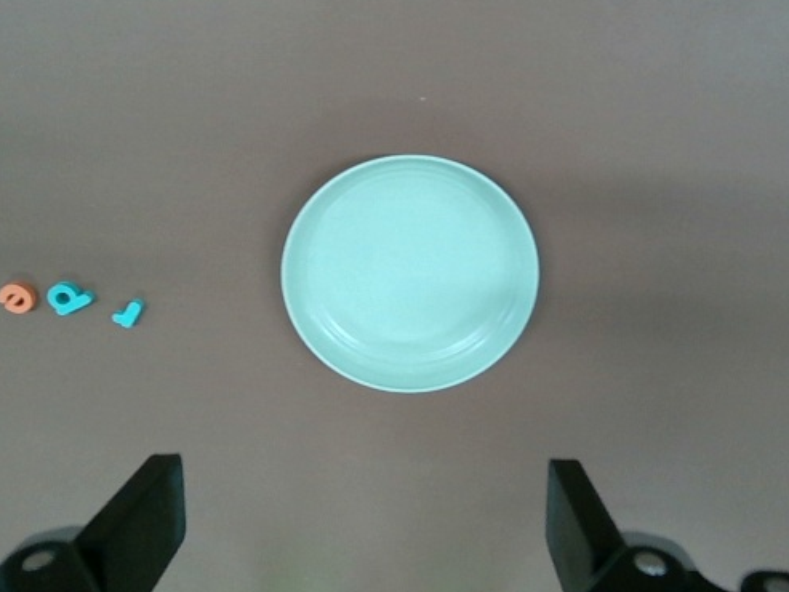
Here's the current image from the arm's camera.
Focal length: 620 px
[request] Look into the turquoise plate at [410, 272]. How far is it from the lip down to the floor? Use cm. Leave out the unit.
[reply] 2
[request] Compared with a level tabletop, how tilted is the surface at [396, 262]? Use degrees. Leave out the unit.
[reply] 0
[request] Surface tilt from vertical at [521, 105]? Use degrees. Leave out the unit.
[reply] 90
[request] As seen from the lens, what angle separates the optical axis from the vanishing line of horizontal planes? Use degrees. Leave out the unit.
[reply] 67
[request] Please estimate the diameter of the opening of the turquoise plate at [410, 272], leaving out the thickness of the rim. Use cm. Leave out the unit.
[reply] 19
